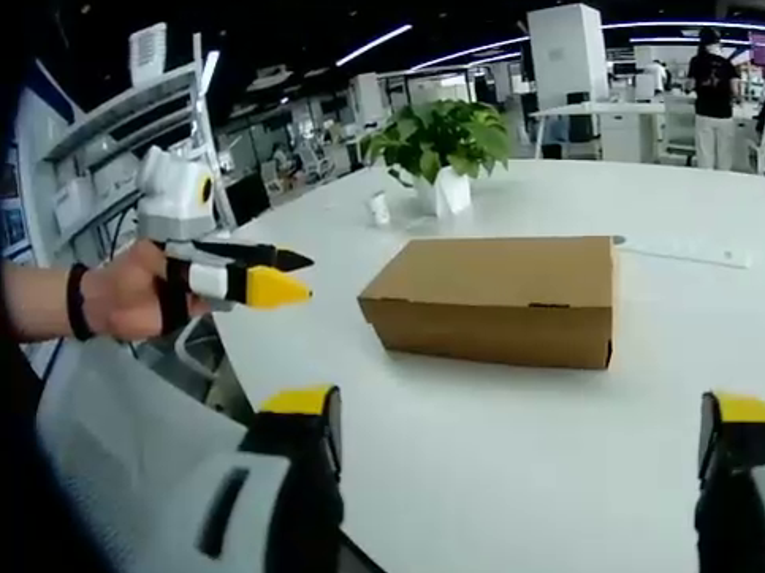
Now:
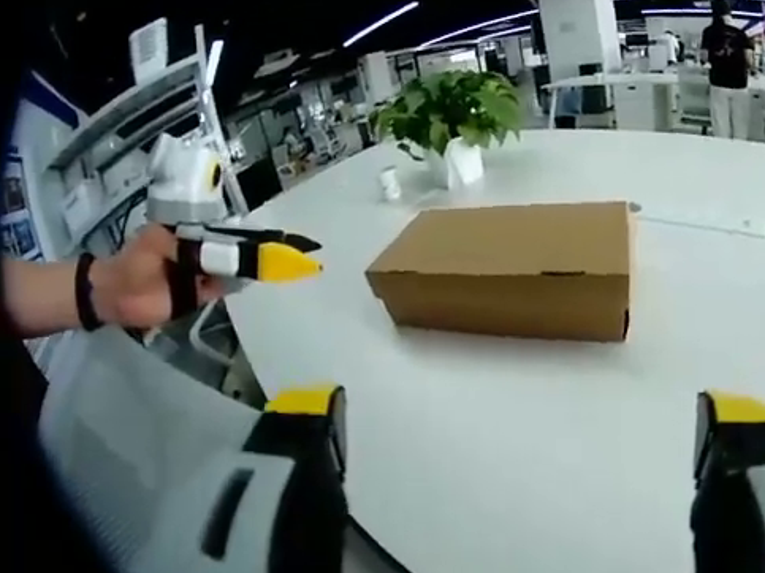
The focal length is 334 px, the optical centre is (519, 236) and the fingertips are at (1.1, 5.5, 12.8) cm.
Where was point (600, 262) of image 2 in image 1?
[585, 295]
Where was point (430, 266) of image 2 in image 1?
[420, 295]
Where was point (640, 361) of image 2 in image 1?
[627, 388]
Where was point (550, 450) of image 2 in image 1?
[540, 471]
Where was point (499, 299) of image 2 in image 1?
[488, 329]
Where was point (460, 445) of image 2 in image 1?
[451, 466]
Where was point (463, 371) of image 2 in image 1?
[453, 395]
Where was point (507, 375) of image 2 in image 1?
[496, 401]
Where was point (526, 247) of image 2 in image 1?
[513, 279]
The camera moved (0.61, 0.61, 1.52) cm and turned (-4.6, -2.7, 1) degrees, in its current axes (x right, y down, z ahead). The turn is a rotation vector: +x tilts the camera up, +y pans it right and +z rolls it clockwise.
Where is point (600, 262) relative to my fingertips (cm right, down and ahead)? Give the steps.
Same point in image 1: (585, 295)
Lens distortion: small
Without the rotation = (585, 295) rotated by (4.6, 2.7, -1) degrees = (602, 267)
Disparity in y = 267 − 262 = 5 px, too small to triangulate
Depth ≈ 30.1 cm
Right of the camera ≈ 7.5 cm
Down from the camera ≈ 2.4 cm
From the fingertips = (right, down, depth) − fingertips = (7.5, 2.4, 30.1) − (1.1, 5.5, 12.8) = (6.4, -3.1, 17.3) cm
Between the fingers? no
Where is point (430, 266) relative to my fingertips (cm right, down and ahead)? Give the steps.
Same point in image 1: (420, 295)
Lens distortion: small
Without the rotation = (420, 295) rotated by (4.6, 2.7, -1) degrees = (439, 269)
Disparity in x = 439 − 430 = 9 px, too small to triangulate
Depth ≈ 35.0 cm
Right of the camera ≈ -9.6 cm
Down from the camera ≈ 3.2 cm
From the fingertips = (right, down, depth) − fingertips = (-9.6, 3.2, 35.0) − (1.1, 5.5, 12.8) = (-10.7, -2.3, 22.2) cm
Between the fingers? no
